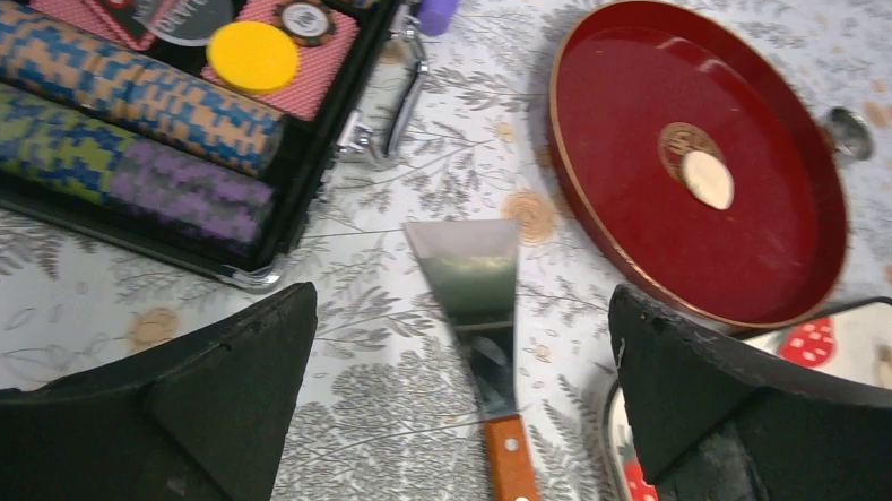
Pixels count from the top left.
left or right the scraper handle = Right.
